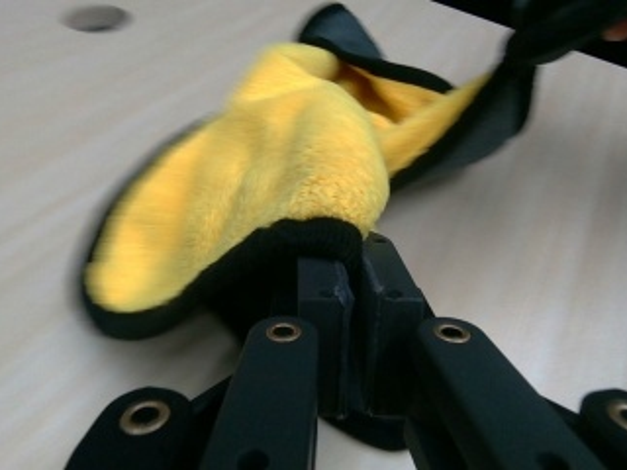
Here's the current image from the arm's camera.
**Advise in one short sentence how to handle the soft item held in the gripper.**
Pinch it firmly by its edge and move it slowly so that it doesn't slip or bunch up.

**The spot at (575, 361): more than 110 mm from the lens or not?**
Yes

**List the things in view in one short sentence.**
A yellow cloth with black edging, a black gripper and a pale table surface with a round hole are in view.

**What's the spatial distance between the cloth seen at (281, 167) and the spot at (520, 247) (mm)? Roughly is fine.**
156 mm

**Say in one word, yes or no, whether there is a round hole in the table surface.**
Yes

